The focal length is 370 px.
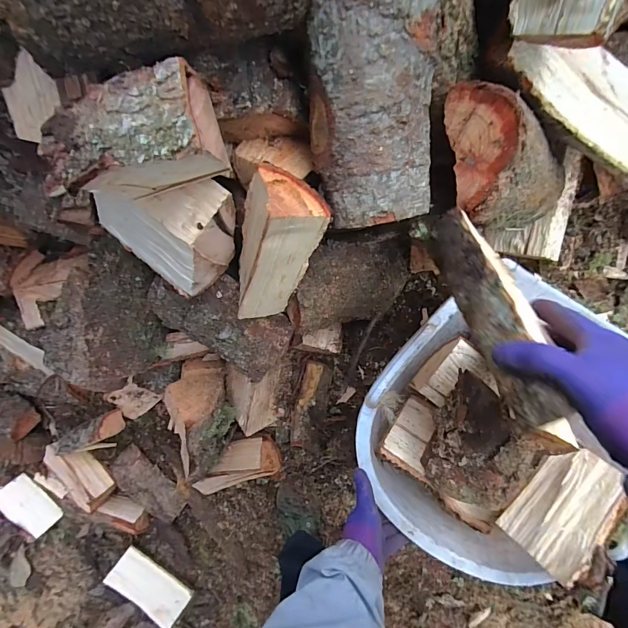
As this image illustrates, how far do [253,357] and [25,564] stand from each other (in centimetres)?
130.7

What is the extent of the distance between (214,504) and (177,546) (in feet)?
0.799

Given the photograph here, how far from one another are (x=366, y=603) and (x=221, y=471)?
0.544 m

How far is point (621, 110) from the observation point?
1.423 ft

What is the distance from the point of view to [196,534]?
107.3cm

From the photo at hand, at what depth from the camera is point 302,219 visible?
38.3cm

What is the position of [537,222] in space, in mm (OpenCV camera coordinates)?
(326, -133, 541)

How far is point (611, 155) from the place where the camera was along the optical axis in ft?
1.435

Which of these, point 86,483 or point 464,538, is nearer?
point 464,538

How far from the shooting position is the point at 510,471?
1.688 ft

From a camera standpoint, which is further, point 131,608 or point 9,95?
point 131,608

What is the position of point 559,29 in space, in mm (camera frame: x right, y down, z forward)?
(217, -251, 328)

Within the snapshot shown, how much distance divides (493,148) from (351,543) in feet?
1.590

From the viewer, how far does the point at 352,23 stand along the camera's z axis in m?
0.322

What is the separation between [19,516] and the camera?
44.50 inches

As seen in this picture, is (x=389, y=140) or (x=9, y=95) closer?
(x=389, y=140)

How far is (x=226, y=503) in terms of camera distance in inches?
39.26

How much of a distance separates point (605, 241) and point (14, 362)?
1.220 m

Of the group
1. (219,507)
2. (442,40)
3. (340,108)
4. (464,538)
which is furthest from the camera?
(219,507)

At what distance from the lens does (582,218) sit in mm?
598

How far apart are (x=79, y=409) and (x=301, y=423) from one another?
27.54 inches

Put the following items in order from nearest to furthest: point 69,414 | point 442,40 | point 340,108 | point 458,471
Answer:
point 340,108, point 442,40, point 458,471, point 69,414

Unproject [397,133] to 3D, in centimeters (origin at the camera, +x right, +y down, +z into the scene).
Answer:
(8.0, -17.2, 35.6)
